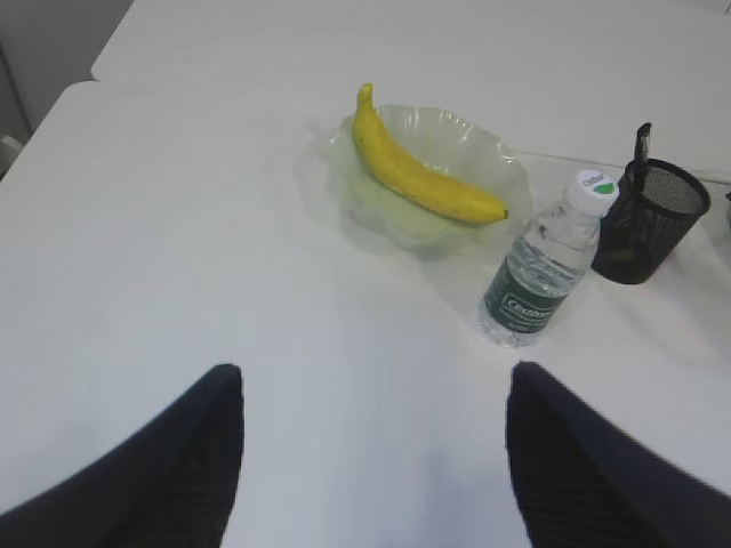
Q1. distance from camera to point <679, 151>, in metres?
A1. 0.782

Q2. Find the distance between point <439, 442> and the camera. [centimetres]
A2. 43.7

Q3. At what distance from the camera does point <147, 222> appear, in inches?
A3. 21.2

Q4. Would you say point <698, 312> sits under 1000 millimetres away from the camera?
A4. yes

